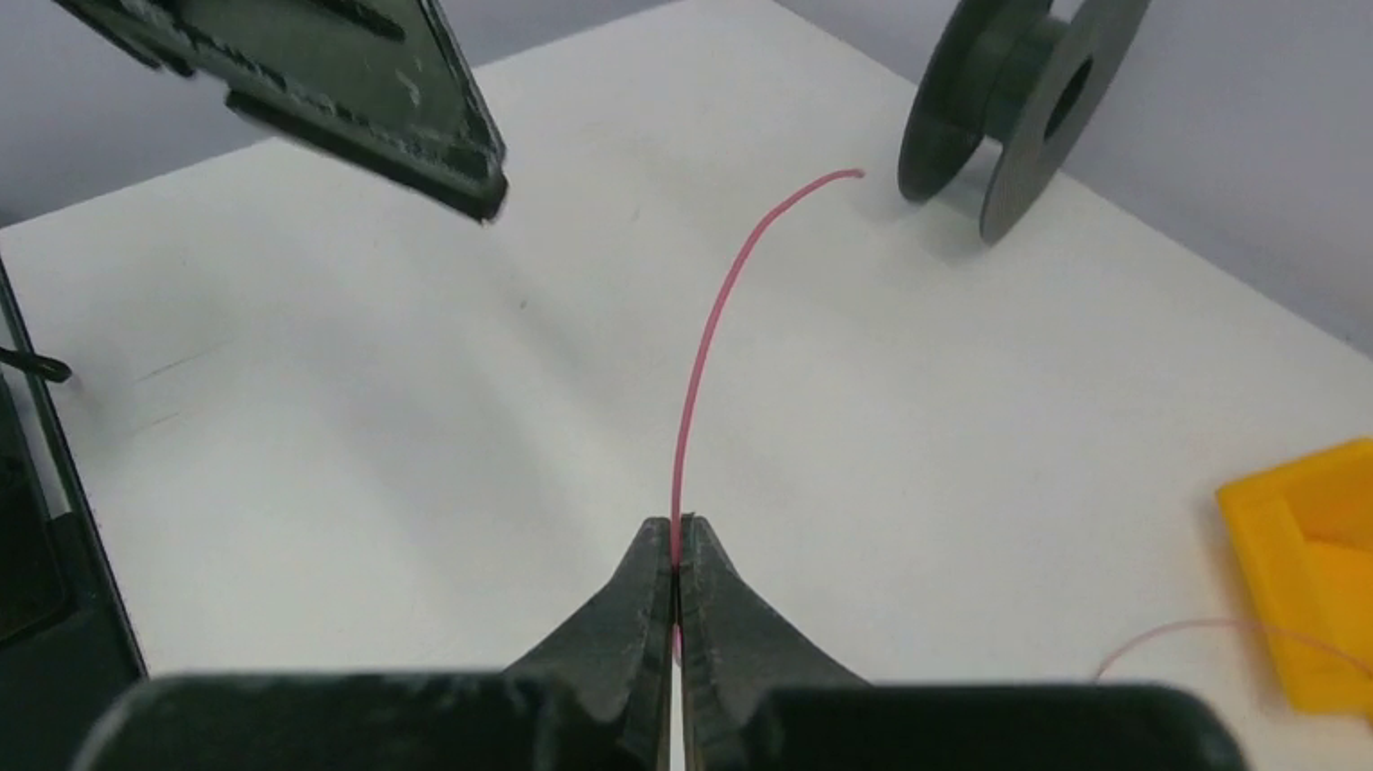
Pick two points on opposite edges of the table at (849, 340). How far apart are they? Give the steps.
Actual size ≈ 87.0 cm
Edge pixels: (32, 334), (1344, 344)
Apparent size = sqrt((1344 - 32)^2 + (344 - 334)^2) = 1312 px
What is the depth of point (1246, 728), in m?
0.36
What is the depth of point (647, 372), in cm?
48.9
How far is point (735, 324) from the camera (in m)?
0.52
